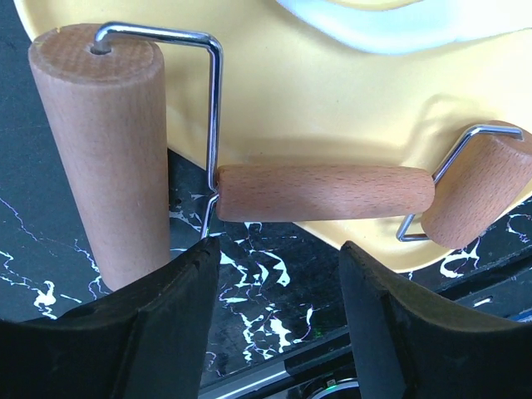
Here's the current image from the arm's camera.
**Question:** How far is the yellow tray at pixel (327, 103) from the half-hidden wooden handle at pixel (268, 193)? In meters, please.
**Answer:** Best guess: 0.045 meters.

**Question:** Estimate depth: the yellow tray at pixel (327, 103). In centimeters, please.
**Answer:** About 14.5 centimeters.

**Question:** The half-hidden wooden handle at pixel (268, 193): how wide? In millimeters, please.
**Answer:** Approximately 22 millimeters.

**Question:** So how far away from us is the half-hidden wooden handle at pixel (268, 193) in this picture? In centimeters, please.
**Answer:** 13.2 centimeters from the camera.

